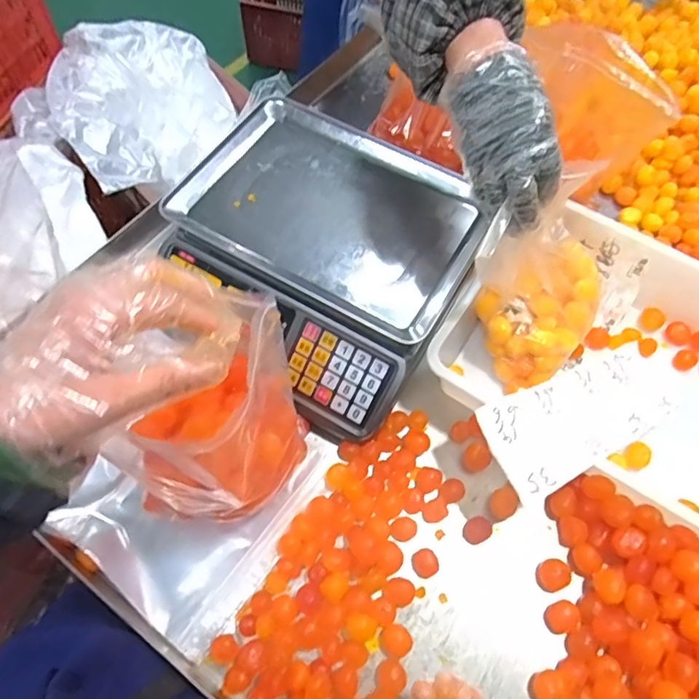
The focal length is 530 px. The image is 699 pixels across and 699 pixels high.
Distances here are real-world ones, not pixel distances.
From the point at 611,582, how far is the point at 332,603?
283 millimetres

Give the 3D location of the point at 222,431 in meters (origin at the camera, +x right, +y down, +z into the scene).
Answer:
(-0.084, 0.054, 0.351)

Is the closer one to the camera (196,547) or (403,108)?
(196,547)

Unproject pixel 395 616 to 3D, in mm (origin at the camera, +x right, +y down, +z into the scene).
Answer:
(46, 268, 533)

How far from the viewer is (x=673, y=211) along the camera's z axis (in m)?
0.77

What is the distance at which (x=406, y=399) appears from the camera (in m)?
0.67

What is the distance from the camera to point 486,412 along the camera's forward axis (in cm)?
53.9

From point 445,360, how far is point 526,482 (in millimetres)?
196

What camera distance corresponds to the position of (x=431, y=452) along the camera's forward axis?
2.031ft

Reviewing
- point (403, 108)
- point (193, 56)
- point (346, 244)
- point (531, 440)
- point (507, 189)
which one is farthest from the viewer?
point (193, 56)

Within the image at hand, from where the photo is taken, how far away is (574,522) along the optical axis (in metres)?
0.58

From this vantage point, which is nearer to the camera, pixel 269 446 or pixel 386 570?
pixel 269 446

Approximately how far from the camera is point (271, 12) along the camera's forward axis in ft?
6.17

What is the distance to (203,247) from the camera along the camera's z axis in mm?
624

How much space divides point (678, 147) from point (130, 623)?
940 millimetres

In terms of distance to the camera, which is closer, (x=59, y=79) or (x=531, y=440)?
(x=531, y=440)

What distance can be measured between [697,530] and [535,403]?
21.8 cm

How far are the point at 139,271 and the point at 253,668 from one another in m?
0.41

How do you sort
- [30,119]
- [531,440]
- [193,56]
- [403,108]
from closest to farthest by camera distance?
[531,440]
[403,108]
[30,119]
[193,56]

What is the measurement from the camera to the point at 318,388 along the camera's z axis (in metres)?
0.60

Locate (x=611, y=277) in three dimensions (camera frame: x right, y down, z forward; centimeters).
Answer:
(34.3, -9.5, 69.3)

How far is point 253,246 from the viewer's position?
1.963ft

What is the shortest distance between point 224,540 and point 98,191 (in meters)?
0.66
